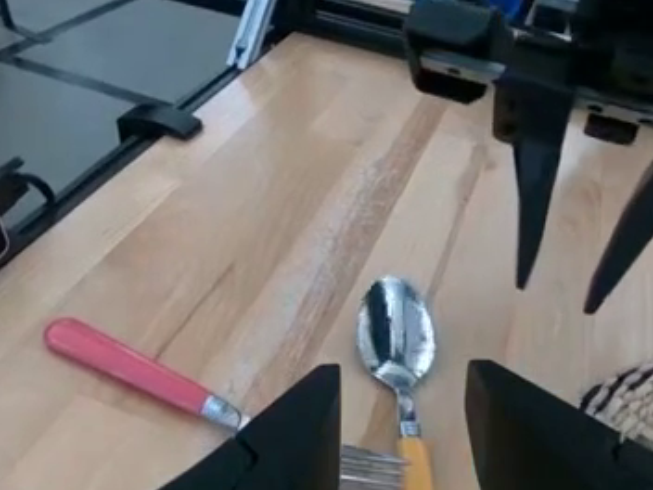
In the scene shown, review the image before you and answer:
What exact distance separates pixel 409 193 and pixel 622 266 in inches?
8.91

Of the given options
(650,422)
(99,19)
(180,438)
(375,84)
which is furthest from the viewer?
(99,19)

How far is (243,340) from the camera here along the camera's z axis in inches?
12.56

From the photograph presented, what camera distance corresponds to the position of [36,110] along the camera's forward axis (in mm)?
2183

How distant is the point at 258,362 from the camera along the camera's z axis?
1.010ft

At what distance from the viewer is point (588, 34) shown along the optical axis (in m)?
0.22

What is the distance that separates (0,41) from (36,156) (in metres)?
0.93

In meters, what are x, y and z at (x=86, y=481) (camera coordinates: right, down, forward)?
(-0.102, 0.100, 0.250)

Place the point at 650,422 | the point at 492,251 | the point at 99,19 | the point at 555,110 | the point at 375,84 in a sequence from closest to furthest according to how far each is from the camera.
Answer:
the point at 555,110, the point at 650,422, the point at 492,251, the point at 375,84, the point at 99,19

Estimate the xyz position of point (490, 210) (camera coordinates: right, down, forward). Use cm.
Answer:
(11.9, -2.4, 43.3)

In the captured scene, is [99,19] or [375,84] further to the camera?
[99,19]

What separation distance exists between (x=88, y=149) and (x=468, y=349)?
192.9cm

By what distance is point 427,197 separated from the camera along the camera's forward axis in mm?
438

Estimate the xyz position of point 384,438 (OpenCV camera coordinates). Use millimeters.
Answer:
(28, 92, 280)

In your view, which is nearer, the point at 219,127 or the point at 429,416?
the point at 429,416

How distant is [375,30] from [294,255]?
1.152 ft

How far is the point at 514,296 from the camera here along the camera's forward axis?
1.198ft

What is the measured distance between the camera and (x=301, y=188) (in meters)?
0.43

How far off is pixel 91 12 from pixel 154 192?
9.442 ft

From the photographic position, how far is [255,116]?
0.51 meters

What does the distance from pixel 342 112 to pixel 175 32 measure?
2547mm

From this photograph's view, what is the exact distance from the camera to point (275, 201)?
1.371ft

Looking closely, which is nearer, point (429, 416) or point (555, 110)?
point (555, 110)
